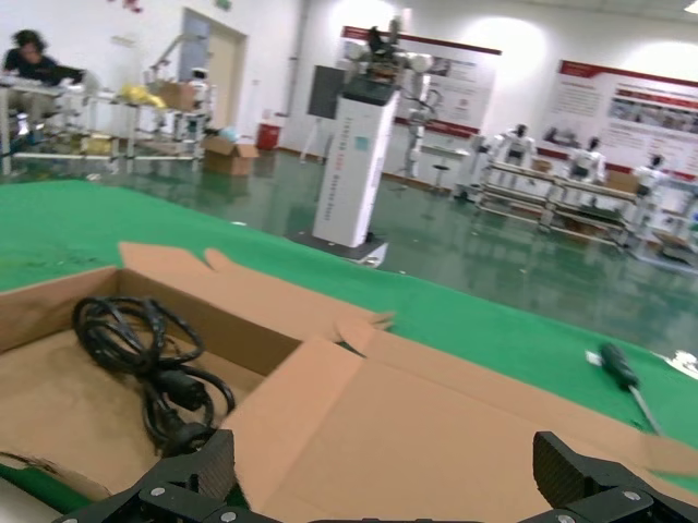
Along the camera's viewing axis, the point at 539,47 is 236 inches out.
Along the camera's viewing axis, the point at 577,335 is 27 inches out.
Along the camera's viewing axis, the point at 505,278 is 145 inches out.
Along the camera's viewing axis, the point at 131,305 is 17 inches out.
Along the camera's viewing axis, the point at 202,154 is 210 inches out.
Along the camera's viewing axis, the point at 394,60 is 99 inches out.
